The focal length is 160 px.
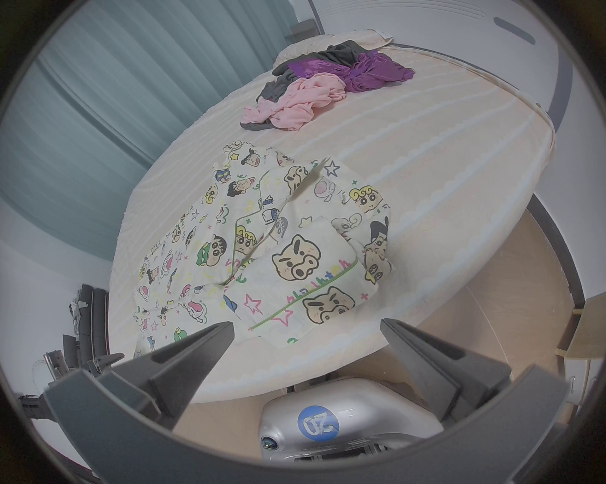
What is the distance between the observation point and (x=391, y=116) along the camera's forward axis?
25.1cm

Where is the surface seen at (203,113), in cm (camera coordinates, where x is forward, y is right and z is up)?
(97.3, -80.8, 104.3)

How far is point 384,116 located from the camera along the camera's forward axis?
0.846ft

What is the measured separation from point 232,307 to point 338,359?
0.462 ft

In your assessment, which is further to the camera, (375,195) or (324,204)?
(324,204)

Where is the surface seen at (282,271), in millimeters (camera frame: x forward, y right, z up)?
(169, -21, -31)

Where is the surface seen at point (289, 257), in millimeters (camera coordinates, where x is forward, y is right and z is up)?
(167, -14, -16)

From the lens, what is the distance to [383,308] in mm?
159

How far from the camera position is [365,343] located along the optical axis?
15.8cm

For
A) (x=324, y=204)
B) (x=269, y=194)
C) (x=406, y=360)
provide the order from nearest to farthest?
(x=406, y=360) → (x=324, y=204) → (x=269, y=194)

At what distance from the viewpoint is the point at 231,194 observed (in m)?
0.30

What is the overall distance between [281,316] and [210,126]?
0.88 metres

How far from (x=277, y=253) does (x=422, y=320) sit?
181 mm

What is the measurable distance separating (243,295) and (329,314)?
100mm

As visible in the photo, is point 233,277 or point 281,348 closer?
point 281,348

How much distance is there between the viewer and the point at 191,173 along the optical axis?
1.500ft

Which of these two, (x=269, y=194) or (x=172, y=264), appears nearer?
(x=269, y=194)

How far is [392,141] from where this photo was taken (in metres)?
0.23

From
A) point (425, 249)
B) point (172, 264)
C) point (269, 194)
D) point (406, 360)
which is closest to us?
point (406, 360)

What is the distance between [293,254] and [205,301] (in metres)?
0.19

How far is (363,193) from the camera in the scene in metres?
0.21

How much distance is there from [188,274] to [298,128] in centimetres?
39.0

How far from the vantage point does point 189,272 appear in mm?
281
